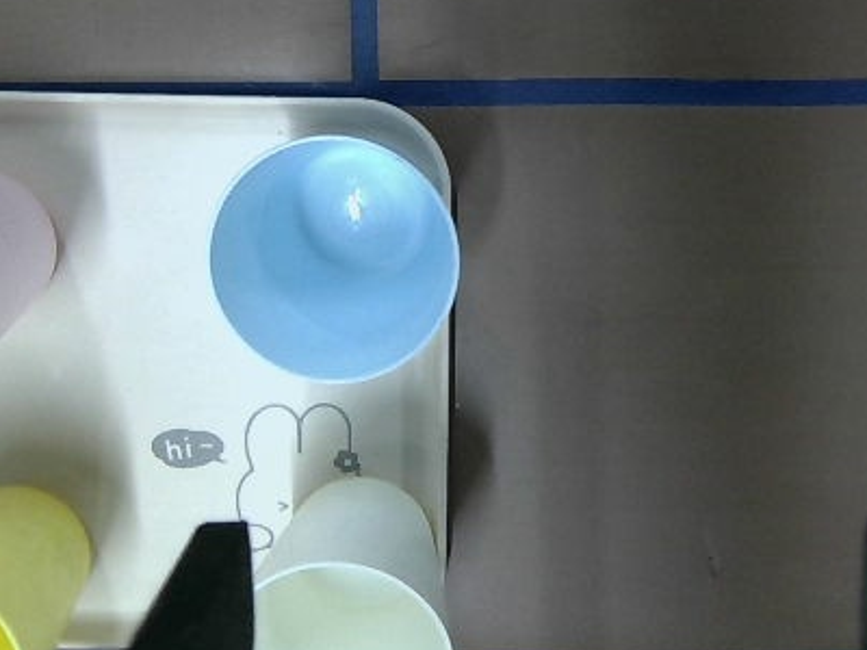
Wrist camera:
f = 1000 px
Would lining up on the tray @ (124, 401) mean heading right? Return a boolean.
False
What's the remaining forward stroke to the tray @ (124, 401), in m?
0.231
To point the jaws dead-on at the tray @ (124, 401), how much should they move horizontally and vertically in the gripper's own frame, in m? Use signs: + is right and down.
(-0.158, 0.057)
